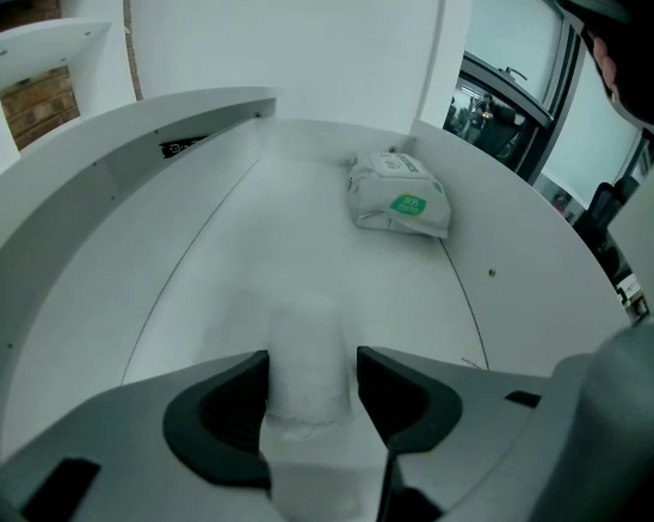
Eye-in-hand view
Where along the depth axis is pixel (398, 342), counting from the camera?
0.132 m.
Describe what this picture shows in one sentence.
A gripper with dark fingertips is over a white surface with raised sides, with a whitish roll-like object between its fingers, a white packet with a green label further back, and part of a room visible at the upper right.
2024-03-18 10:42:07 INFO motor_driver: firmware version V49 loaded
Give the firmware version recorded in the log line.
V49
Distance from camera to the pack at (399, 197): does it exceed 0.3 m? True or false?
False.
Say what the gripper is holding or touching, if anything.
A whitish, roll-shaped object is between its fingers, though it's unclear whether they are touching it.
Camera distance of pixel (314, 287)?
0.153 m.
